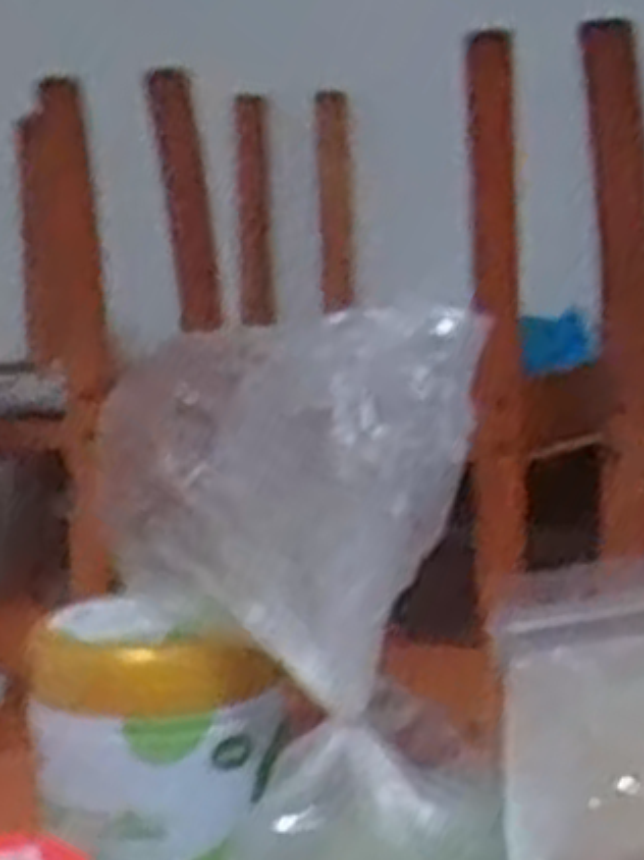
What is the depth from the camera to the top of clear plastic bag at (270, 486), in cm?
67.4
